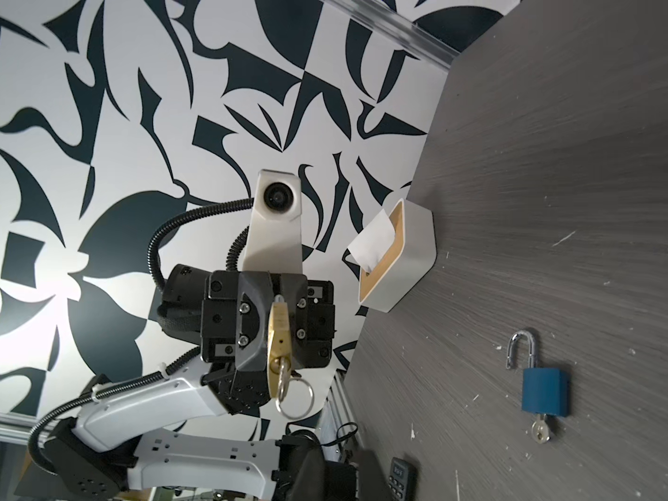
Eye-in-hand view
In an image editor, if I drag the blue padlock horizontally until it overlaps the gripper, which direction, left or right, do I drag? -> left
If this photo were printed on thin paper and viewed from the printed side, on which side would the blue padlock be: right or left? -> right
